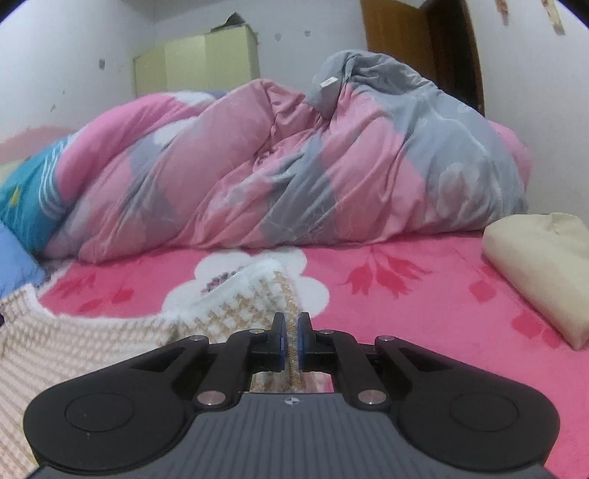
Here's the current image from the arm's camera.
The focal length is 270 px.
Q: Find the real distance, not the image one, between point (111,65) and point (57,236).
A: They're about 187.5cm apart.
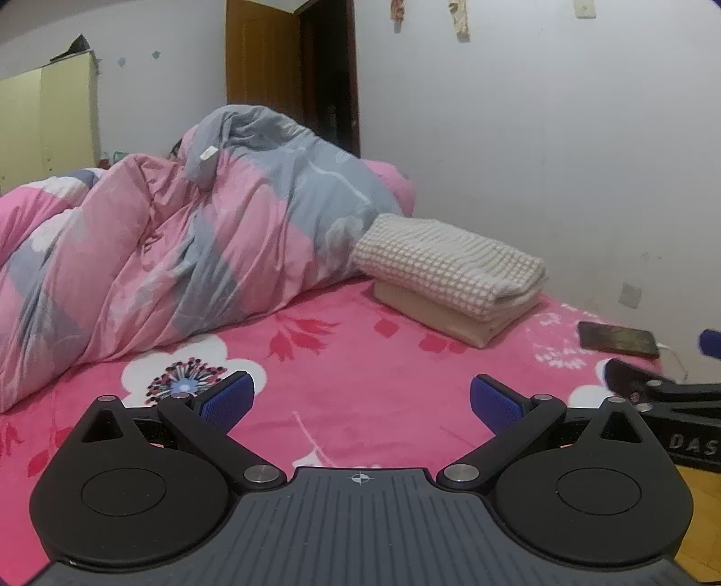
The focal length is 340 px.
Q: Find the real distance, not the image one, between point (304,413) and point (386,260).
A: They're about 29.3cm apart.
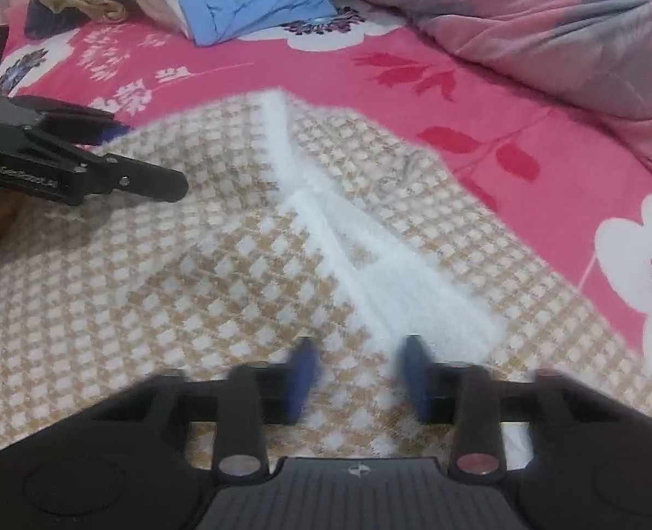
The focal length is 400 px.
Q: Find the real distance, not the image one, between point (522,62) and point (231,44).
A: They're about 35.9cm apart.
